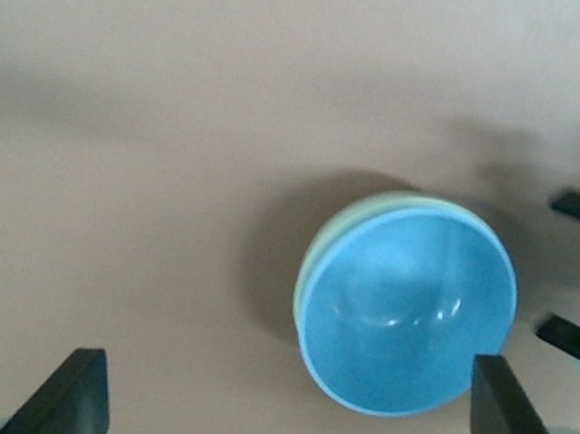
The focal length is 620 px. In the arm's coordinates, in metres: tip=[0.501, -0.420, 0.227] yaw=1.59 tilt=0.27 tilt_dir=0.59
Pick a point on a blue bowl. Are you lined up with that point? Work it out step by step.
Blue bowl: pixel (408, 281)
Spot straight below the gripper: (256, 140)
Error right in the picture ~ 0.093 m
Error up in the picture ~ -0.097 m
Picture right, in the arm's axes = (cos(yaw), sin(yaw)) = (cos(1.59), sin(1.59)) = (-0.019, 1.000)
Picture up, in the arm's axes = (-sin(yaw), cos(yaw)) = (-1.000, -0.019)
Move = error right * picture right + error up * picture up = 0.093 * (-0.019, 1.000) + (-0.097) * (-1.000, -0.019) = (0.095, 0.095) m
New position = tip + move = (0.501, -0.420) + (0.095, 0.095) = (0.596, -0.325) m
Length of the move = sqrt(0.095**2 + 0.095**2) = 0.134 m
Lined up (within 0.02 m)? 0.134 >= 0.02, so no
